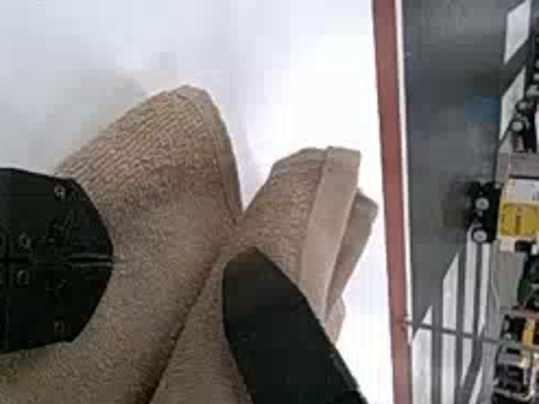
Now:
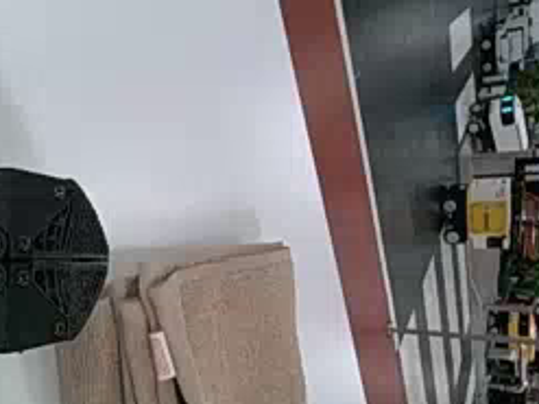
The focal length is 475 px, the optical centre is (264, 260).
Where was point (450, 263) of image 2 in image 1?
[474, 262]
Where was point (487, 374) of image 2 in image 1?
[494, 378]
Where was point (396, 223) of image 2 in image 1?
[425, 215]
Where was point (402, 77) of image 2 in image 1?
[452, 63]
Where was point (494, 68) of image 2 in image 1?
out of view
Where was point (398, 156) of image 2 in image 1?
[436, 145]
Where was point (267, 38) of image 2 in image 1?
out of view
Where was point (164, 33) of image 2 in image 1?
out of view
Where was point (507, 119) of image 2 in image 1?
out of view
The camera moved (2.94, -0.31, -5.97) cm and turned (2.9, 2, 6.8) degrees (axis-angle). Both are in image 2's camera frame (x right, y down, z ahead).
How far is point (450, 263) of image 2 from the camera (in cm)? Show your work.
In image 1: (474, 262)
Lens distortion: small
Corrected for the turn = (474, 262) rotated by (-2.9, -2, -6.8) degrees = (455, 262)
Shift in x = 455 − 450 = 5 px, too small to triangulate
Depth ≈ 580.6 cm
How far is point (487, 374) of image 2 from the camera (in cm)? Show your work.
In image 1: (494, 378)
Lens distortion: small
Corrected for the turn = (494, 378) rotated by (-2.9, -2, -6.8) degrees = (490, 374)
Shift in x = 490 − 487 = 3 px, too small to triangulate
Depth ≈ 798.7 cm
